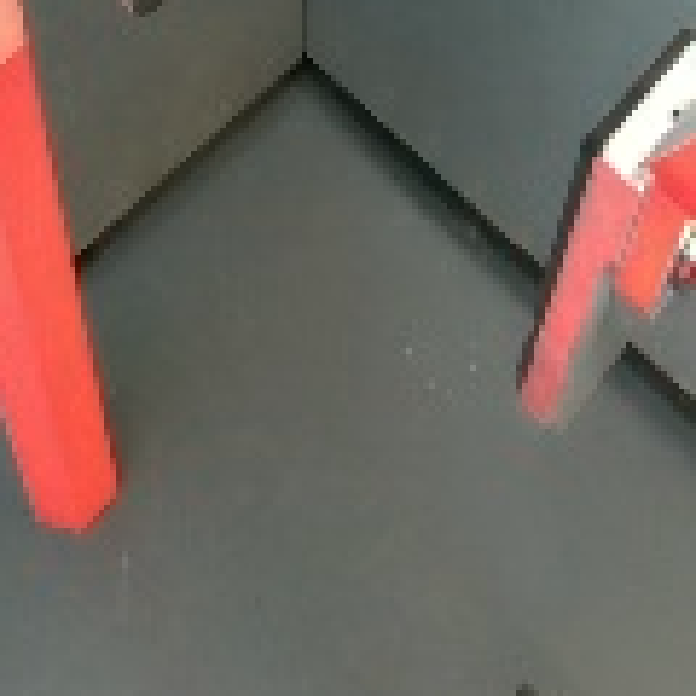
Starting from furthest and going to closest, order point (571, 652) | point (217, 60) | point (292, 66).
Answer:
point (292, 66) → point (217, 60) → point (571, 652)

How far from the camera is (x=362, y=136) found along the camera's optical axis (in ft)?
1.31

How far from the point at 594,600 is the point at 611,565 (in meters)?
0.01

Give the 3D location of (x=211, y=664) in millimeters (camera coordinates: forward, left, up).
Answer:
(290, 44, -76)

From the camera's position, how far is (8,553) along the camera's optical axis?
30.3 cm

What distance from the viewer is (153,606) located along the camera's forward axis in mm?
298

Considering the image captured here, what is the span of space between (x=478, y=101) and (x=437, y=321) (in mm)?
71

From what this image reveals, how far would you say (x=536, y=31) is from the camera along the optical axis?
1.187ft

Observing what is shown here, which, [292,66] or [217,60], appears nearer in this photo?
[217,60]

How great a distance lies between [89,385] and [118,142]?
111 millimetres

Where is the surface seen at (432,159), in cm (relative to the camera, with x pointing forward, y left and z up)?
(38.2, -3.5, 5.9)

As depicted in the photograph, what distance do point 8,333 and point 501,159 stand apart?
206 millimetres

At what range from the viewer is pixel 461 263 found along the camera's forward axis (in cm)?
37.1

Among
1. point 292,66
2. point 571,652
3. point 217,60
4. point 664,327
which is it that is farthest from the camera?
point 292,66

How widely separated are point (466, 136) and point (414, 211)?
0.103ft

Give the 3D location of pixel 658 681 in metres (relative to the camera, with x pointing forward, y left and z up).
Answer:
(0.299, -0.099, -0.080)

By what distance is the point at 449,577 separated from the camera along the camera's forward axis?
12.19 inches

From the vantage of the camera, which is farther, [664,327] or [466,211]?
[466,211]

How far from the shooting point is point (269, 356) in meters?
0.34

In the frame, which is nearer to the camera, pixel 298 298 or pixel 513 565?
pixel 513 565

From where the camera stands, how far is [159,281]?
14.11 inches

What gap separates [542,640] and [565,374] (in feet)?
0.63

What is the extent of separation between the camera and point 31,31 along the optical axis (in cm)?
33.5
